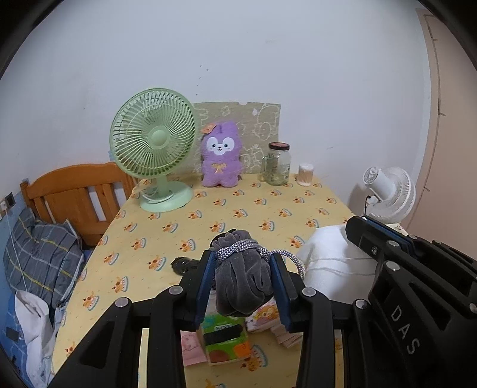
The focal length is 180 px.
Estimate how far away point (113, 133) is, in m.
0.292
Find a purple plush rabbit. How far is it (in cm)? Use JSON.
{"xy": [219, 158], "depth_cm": 56.6}
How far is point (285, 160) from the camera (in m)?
0.584
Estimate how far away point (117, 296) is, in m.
0.245
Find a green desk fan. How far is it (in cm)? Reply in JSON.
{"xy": [153, 143], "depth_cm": 34.3}
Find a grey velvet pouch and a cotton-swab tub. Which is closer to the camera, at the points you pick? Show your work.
Grey velvet pouch: at (242, 281), depth ~ 10.3 cm
Cotton-swab tub: at (305, 175), depth ~ 61.6 cm
Comparison: 10.3 < 61.6
Closer to the camera: grey velvet pouch
